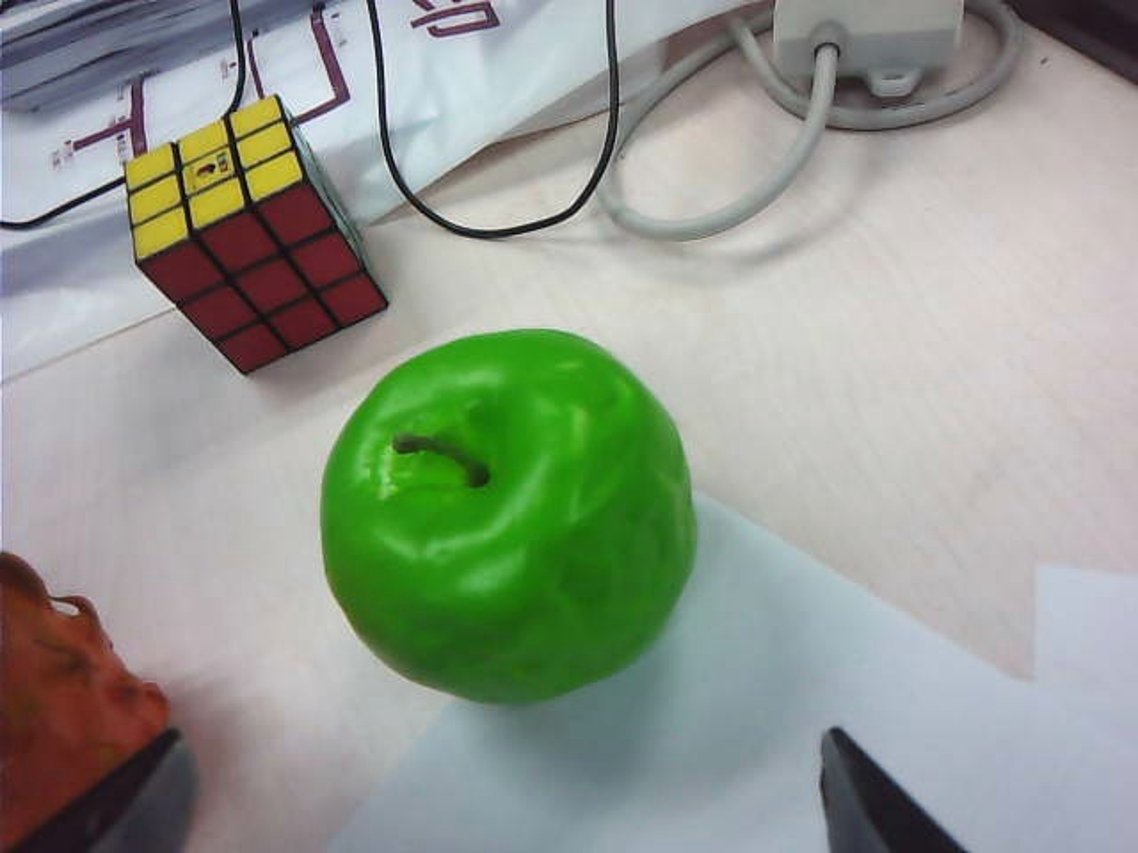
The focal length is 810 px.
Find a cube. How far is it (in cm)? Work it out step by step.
Location: (246, 240)
Endpoints: (193, 132), (294, 350)
Size in the image = √((294 - 193)² + (350 - 132)²) = 240 px
Physical size ≈ 7.9 cm
Depth = focal length × physical size / size in the image = 810 × 7.9 / 240 = 26.7 cm
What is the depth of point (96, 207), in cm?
33.4
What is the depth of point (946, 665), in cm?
17.8
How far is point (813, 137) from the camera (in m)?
0.252
